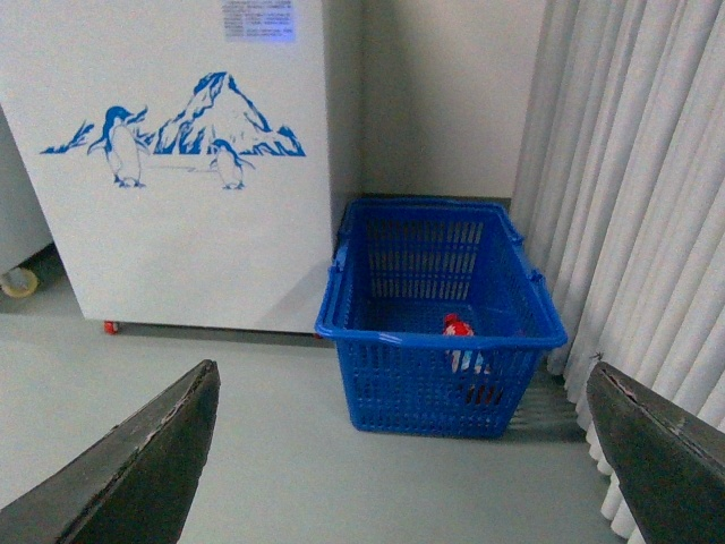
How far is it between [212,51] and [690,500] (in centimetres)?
67.8

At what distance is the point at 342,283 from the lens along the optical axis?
0.724 m

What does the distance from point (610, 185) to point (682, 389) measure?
28.5 centimetres

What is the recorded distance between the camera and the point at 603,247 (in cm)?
66.7

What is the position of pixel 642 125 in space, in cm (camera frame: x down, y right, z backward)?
(-18.6, 34.1, -54.4)

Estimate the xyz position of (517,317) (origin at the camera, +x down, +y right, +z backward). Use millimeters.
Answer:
(65, 250, -729)

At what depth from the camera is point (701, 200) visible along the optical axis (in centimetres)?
45.3

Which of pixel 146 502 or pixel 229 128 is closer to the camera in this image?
pixel 146 502

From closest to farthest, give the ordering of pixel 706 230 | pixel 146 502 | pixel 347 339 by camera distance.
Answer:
pixel 146 502
pixel 706 230
pixel 347 339

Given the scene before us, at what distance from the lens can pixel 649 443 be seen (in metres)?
0.081

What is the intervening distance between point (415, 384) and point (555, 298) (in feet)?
1.055

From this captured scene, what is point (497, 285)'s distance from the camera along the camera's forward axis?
0.841m

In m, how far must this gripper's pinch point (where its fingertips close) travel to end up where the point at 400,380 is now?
0.592

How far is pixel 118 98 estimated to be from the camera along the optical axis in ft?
2.099

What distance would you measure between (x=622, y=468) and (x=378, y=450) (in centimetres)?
69.0

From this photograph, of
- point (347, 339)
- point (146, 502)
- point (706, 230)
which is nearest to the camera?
point (146, 502)

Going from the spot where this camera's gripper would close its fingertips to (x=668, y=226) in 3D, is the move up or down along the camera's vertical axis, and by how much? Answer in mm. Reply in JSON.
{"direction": "up", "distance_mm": 81}

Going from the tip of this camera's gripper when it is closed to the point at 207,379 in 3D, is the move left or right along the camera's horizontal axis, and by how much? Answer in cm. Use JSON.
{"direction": "left", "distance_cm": 4.0}

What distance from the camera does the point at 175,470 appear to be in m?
0.081

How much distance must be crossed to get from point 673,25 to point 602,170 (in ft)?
0.640

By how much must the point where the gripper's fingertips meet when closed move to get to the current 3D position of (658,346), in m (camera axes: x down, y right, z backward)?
(0.058, 0.342, -0.428)

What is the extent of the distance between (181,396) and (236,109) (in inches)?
25.07

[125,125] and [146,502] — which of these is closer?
[146,502]

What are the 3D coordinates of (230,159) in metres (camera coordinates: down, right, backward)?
(-0.181, -0.202, -0.687)

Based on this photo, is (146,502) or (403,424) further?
(403,424)

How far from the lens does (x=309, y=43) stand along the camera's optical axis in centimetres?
59.6

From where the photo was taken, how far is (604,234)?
2.170ft
